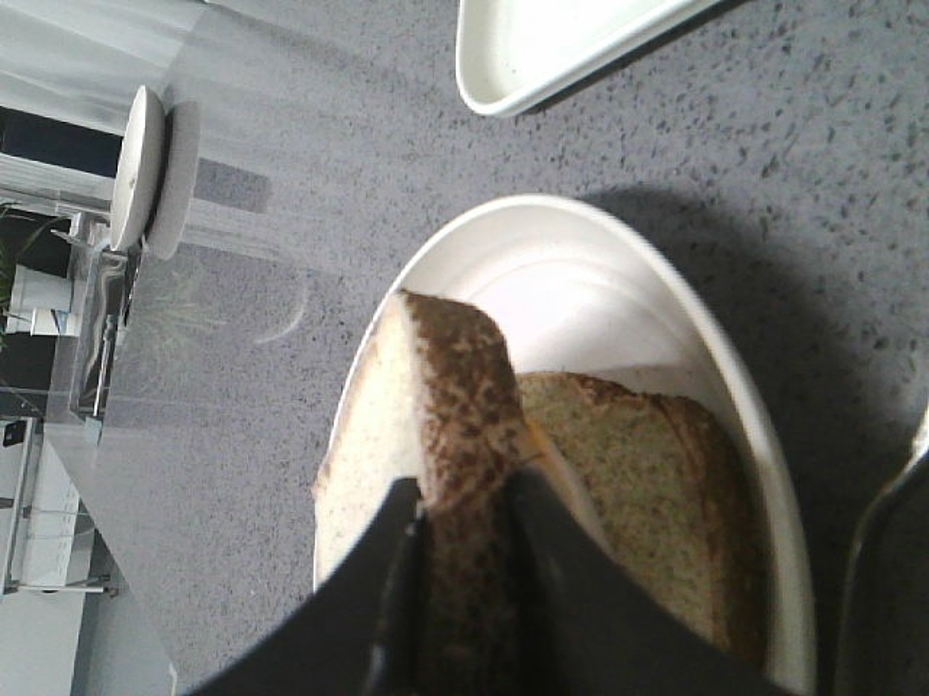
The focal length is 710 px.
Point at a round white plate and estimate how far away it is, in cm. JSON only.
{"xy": [131, 209], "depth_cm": 87.0}
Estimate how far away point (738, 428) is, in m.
0.13
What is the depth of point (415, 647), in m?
0.09
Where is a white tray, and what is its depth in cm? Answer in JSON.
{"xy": [524, 50], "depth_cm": 22.8}
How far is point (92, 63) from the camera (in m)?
0.96
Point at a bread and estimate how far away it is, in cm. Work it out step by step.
Pixel: (659, 470)
Endpoints: (598, 380), (763, 647)
Size in the image = sqrt((763 - 598)**2 + (647 - 380)**2) = 314 px
Actual size ~ 5.9 cm
Distance from the camera = focal length * actual size / size in the image = 710 * 5.9 / 314 = 13.3 cm
